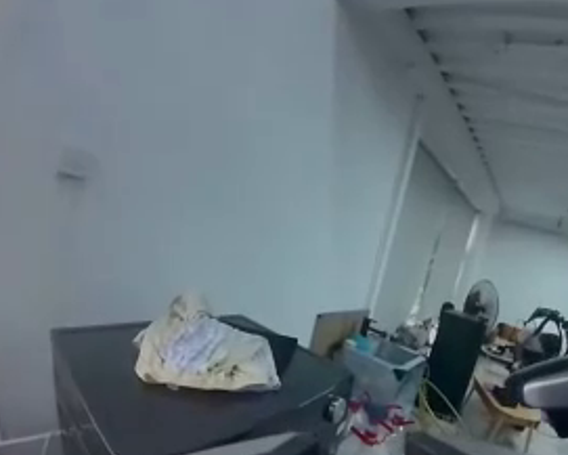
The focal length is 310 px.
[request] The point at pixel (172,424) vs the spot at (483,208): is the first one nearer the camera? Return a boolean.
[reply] True
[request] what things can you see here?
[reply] there's a crumpled cream cloth on a dark surface, a fan, a plastic bin, some bags and a pale wall.
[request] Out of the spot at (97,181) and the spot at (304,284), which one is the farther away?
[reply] spot at (304,284)
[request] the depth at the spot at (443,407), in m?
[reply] 2.26
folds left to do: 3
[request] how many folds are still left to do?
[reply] there are 3 folds left to do.
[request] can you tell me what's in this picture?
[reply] it's a tilted view of a cluttered room with a crumpled cream cloth lying on a dark flat-topped piece of furniture by a plain wall.
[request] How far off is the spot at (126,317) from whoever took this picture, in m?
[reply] 1.06
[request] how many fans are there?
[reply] just one
